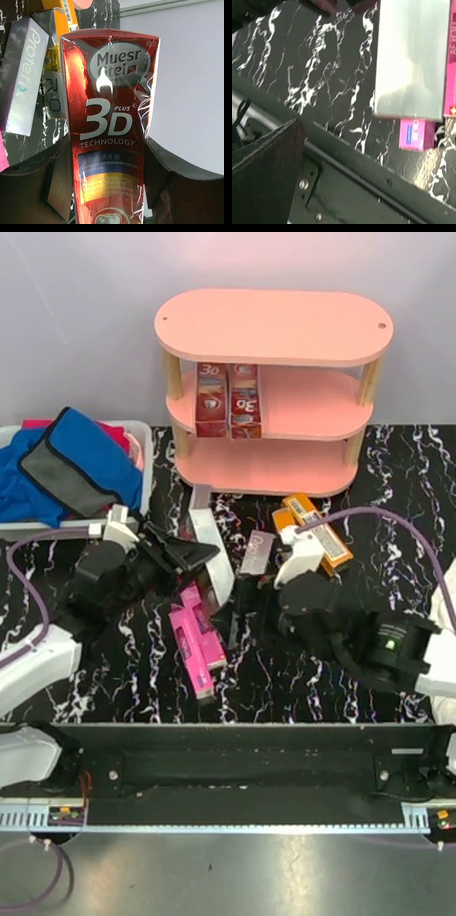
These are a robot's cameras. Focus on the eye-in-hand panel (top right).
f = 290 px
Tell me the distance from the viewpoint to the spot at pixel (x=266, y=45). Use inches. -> 22.4in.
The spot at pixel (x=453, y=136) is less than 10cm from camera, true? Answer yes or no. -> No.
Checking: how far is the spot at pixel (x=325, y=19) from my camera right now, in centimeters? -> 48.1cm.
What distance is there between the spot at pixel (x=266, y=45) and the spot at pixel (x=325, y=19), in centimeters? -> 14.8cm.
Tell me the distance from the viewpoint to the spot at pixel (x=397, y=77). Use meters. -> 0.163m.
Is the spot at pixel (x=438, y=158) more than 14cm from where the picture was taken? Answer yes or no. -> Yes.
